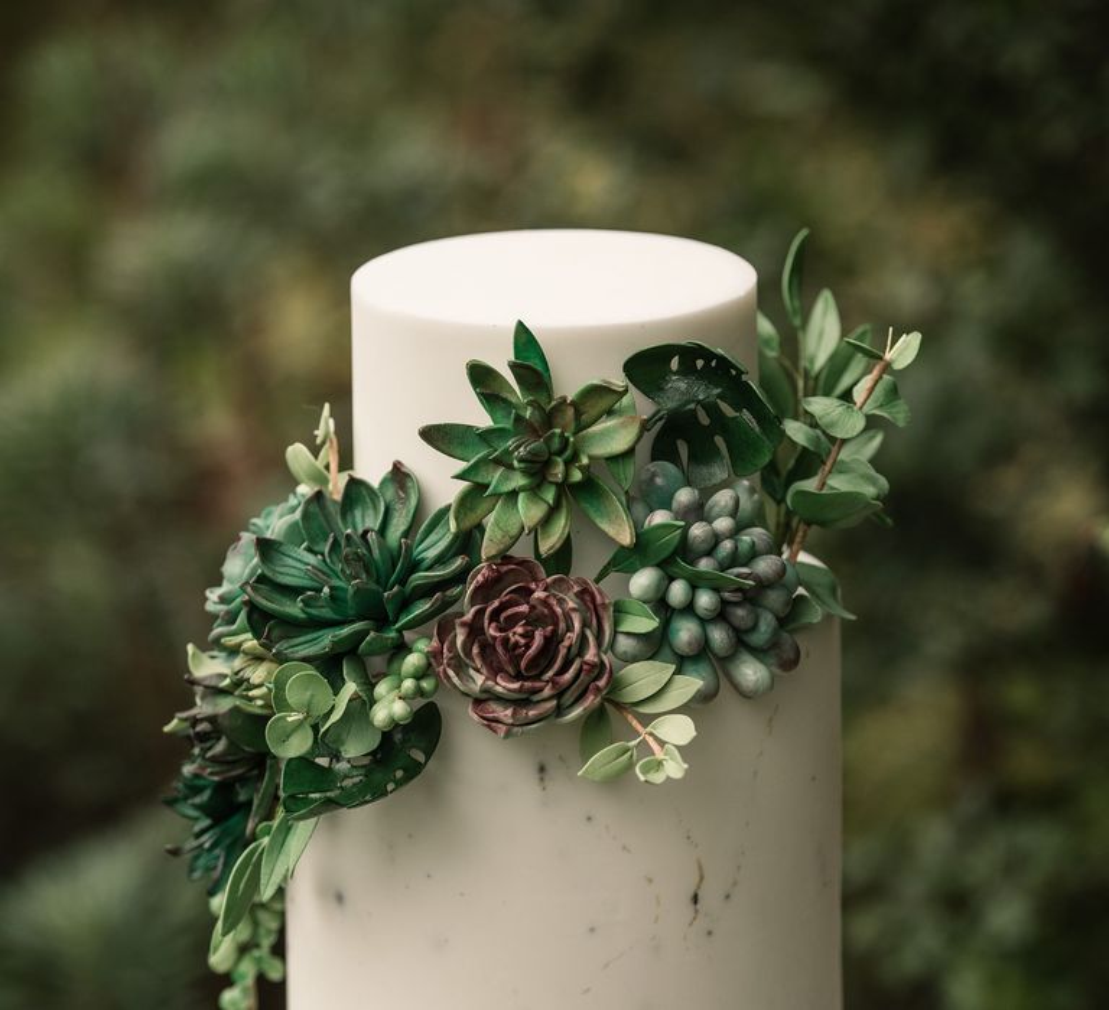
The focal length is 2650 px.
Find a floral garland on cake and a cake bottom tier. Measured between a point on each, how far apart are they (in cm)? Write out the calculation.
Floral garland on cake: pixel (519, 590), depth ~ 94.3 cm
Cake bottom tier: pixel (591, 872), depth ~ 97.4 cm
Offset in the image plane ~ 10.8 cm
Depth offset = 97.4 - 94.3 = 3.1 cm
Straight-line distance = sqrt(offset in the image plane**2 + depth offset**2) = sqrt(10.8**2 + 3.1**2) = 11.2 cm
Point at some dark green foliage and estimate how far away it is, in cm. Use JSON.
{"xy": [357, 573], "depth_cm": 95.6}
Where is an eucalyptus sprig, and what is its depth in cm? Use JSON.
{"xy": [828, 411], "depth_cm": 97.1}
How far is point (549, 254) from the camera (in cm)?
103.7
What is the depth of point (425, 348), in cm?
97.1
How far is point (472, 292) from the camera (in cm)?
99.3
